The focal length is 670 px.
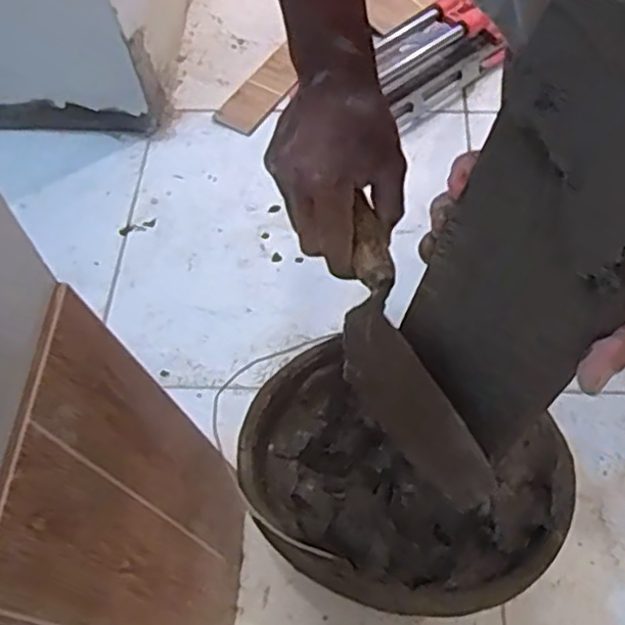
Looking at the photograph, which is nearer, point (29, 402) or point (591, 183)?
point (591, 183)

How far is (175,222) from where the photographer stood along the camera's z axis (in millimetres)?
1004

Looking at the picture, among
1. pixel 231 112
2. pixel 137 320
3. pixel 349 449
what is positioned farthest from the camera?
pixel 231 112

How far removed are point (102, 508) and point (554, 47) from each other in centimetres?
40.2

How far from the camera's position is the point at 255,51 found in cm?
120.0

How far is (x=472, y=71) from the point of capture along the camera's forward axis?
111.0 centimetres

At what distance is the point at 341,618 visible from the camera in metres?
0.693

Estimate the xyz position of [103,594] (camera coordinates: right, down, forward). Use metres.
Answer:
(-0.143, 0.195, 0.465)

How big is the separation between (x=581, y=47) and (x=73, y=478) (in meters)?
0.378

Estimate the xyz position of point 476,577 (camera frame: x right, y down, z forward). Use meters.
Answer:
(0.136, 0.220, 0.538)

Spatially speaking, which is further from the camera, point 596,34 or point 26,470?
point 26,470

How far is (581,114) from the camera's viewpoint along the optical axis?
10.80 inches

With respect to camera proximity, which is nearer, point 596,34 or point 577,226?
point 596,34

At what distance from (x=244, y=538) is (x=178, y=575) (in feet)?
0.573

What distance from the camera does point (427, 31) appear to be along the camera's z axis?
111.2 centimetres

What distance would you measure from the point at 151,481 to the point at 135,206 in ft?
1.889

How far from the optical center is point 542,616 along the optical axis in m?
0.676

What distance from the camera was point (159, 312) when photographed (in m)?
0.916

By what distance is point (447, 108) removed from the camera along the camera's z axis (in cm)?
110.3

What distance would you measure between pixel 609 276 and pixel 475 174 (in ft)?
0.264

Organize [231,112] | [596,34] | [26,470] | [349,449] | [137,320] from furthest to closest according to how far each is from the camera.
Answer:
[231,112] → [137,320] → [349,449] → [26,470] → [596,34]

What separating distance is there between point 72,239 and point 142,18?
351mm

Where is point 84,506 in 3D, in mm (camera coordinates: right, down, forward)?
(-150, 129, 450)
